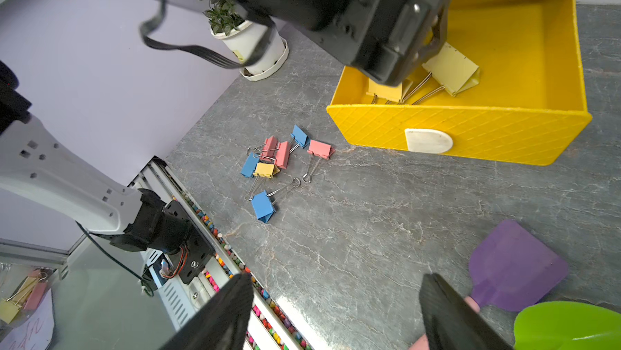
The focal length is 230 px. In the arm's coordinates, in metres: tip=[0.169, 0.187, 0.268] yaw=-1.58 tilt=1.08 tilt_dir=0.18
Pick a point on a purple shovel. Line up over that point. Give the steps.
Purple shovel: pixel (513, 267)
Where the gripper would land: (400, 313)
Error right in the picture ≈ 0.137 m
Error up in the picture ≈ 0.042 m
Picture right, in the arm's axes = (cos(yaw), sin(yaw)) = (cos(-1.58), sin(-1.58)) = (-0.009, -1.000)
Picture up, in the arm's axes = (-sin(yaw), cos(yaw)) = (1.000, -0.009)
Move = error right × picture right + error up × picture up = 0.137 × (-0.009, -1.000) + 0.042 × (1.000, -0.009) = (0.041, -0.137) m
Goal = tip + move = (0.169, 0.187) + (0.041, -0.137) = (0.210, 0.050) m
Length of the move = √(0.041² + (-0.137)²) = 0.143 m
Lined up already (within 0.02 m)? 0.143 ≥ 0.02, so no
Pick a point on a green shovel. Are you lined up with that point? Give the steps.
Green shovel: pixel (575, 335)
Where the gripper would land: (400, 313)
Error right in the picture ≈ 0.170 m
Error up in the picture ≈ -0.018 m
Picture right, in the arm's axes = (cos(yaw), sin(yaw)) = (cos(-1.58), sin(-1.58)) = (-0.009, -1.000)
Picture up, in the arm's axes = (-sin(yaw), cos(yaw)) = (1.000, -0.009)
Move = error right × picture right + error up × picture up = 0.170 × (-0.009, -1.000) + (-0.018) × (1.000, -0.009) = (-0.020, -0.170) m
Goal = tip + move = (0.169, 0.187) + (-0.020, -0.170) = (0.149, 0.017) m
Length of the move = √((-0.020)² + (-0.170)²) = 0.171 m
Lined up (within 0.02 m)? 0.171 ≥ 0.02, so no
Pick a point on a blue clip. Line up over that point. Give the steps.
Blue clip: pixel (263, 206)
Where the gripper would land: (400, 313)
Error right in the picture ≈ -0.224 m
Error up in the picture ≈ 0.155 m
Picture right, in the arm's axes = (cos(yaw), sin(yaw)) = (cos(-1.58), sin(-1.58)) = (-0.009, -1.000)
Picture up, in the arm's axes = (-sin(yaw), cos(yaw)) = (1.000, -0.009)
Move = error right × picture right + error up × picture up = -0.224 × (-0.009, -1.000) + 0.155 × (1.000, -0.009) = (0.157, 0.223) m
Goal = tip + move = (0.169, 0.187) + (0.157, 0.223) = (0.326, 0.410) m
Length of the move = √(0.157² + 0.223²) = 0.273 m
Lined up already (within 0.02 m)? 0.273 ≥ 0.02, so no
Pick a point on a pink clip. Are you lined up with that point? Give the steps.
Pink clip: pixel (320, 149)
Where the gripper would land: (400, 313)
Error right in the picture ≈ -0.112 m
Error up in the picture ≈ 0.250 m
Picture right, in the arm's axes = (cos(yaw), sin(yaw)) = (cos(-1.58), sin(-1.58)) = (-0.009, -1.000)
Picture up, in the arm's axes = (-sin(yaw), cos(yaw)) = (1.000, -0.009)
Move = error right × picture right + error up × picture up = -0.112 × (-0.009, -1.000) + 0.250 × (1.000, -0.009) = (0.251, 0.110) m
Goal = tip + move = (0.169, 0.187) + (0.251, 0.110) = (0.420, 0.297) m
Length of the move = √(0.251² + 0.110²) = 0.274 m
Lined up (within 0.02 m)? 0.274 ≥ 0.02, so no
